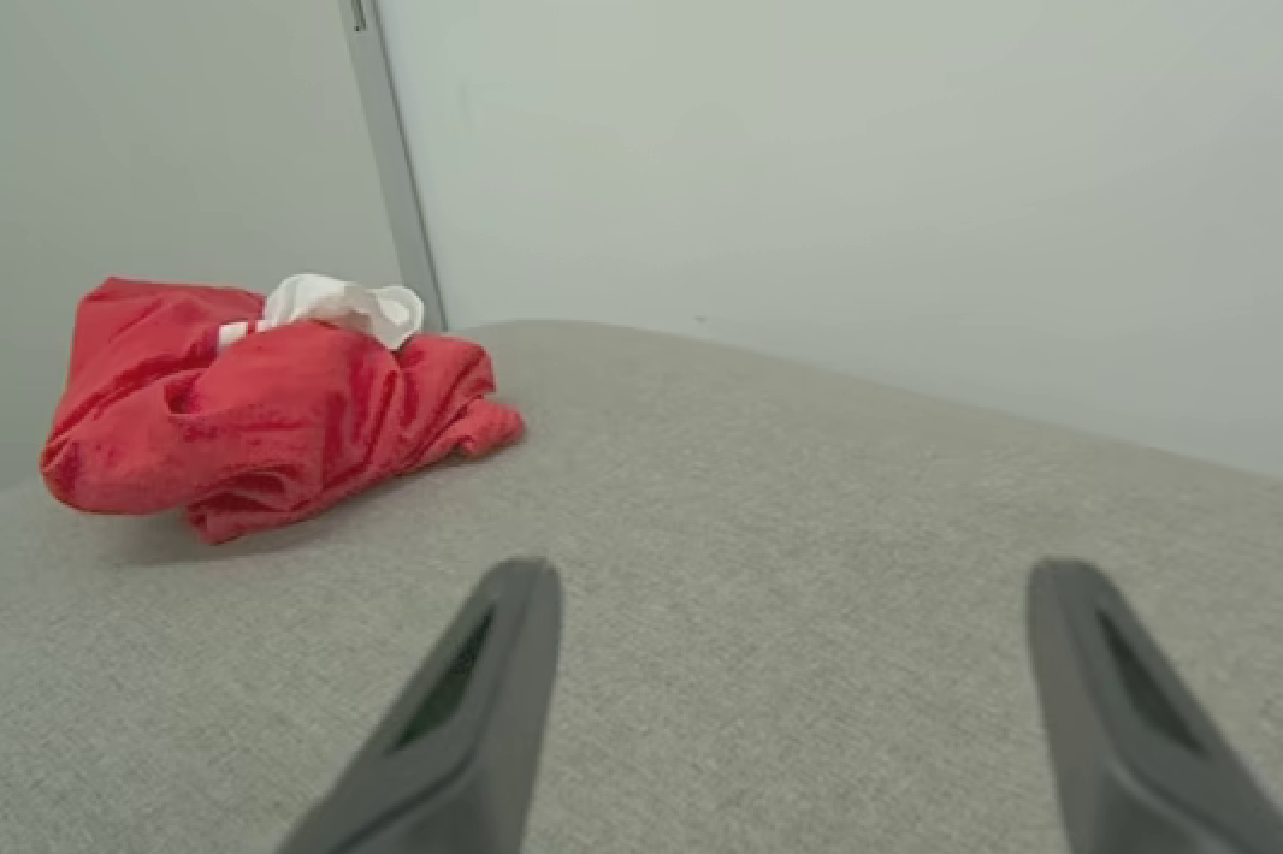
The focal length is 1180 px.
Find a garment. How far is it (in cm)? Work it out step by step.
Location: (256, 410)
Edge pixels: (57, 414), (497, 402)
Size in the image = √((497 - 57)² + (414 - 402)²) = 440 px
Real size ≈ 15.6 cm
Depth = focal length × real size / size in the image = 1180 × 15.6 / 440 = 41.8 cm
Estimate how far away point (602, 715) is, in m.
0.312
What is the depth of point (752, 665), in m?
0.328
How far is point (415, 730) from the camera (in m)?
0.088
